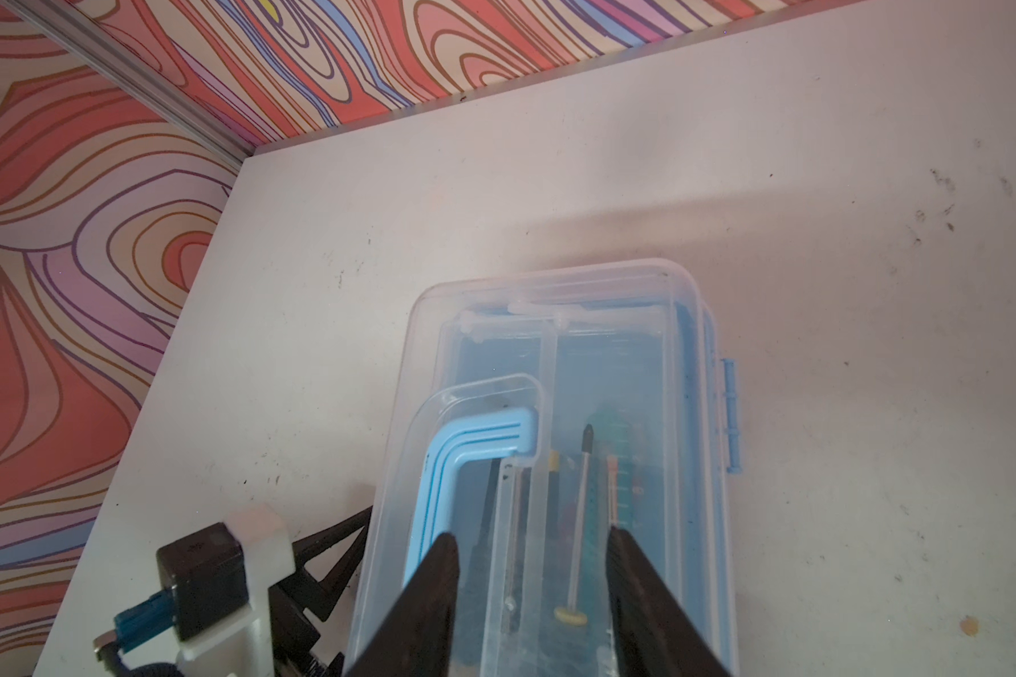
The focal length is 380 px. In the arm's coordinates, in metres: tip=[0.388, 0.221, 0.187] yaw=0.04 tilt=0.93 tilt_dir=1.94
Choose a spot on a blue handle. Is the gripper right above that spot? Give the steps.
Blue handle: pixel (488, 436)
Spot straight below the gripper: (631, 523)
Offset right in the image ≈ -0.037 m
Offset up in the image ≈ 0.035 m
Image right, in the arm's axes = (cos(yaw), sin(yaw)) = (cos(0.04), sin(0.04)) = (0.999, 0.040)
Image up, in the arm's axes = (-sin(yaw), cos(yaw)) = (-0.040, 0.999)
Move = offset right * image right + offset up * image up = -0.037 * (0.999, 0.040) + 0.035 * (-0.040, 0.999) = (-0.038, 0.033) m
Goal = tip + move = (0.388, 0.221) + (-0.038, 0.033) = (0.350, 0.254) m
Length of the move = sqrt((-0.038)^2 + 0.033^2) = 0.050 m
Lined up (within 0.02 m)? 0.050 >= 0.02, so no
